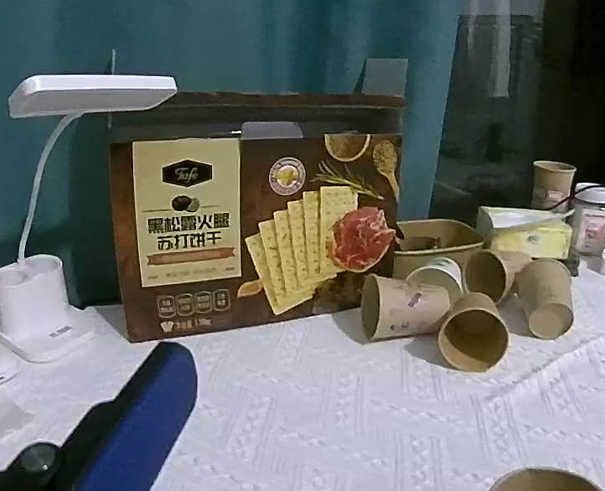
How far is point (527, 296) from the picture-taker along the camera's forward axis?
0.558 metres

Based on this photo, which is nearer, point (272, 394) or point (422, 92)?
point (272, 394)

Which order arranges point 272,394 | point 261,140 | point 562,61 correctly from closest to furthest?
point 272,394 < point 261,140 < point 562,61

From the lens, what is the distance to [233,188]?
520mm

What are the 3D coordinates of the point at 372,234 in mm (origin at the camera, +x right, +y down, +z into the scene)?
(82, -13, 605)

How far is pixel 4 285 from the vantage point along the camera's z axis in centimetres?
47.6

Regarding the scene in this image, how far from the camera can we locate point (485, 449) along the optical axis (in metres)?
0.385

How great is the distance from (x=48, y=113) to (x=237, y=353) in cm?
30.1

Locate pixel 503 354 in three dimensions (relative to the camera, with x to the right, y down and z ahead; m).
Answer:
(0.197, 0.112, 0.481)

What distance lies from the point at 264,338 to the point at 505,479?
0.343 meters

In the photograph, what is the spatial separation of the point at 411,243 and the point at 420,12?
0.331 m

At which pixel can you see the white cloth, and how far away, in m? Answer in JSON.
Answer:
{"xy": [325, 432], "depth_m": 0.416}

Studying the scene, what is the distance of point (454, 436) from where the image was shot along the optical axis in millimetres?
403

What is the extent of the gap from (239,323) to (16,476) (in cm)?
50.6

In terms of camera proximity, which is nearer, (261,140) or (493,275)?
(261,140)

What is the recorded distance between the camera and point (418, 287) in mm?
547

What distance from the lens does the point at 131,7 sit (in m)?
0.513

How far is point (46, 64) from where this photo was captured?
0.497 metres
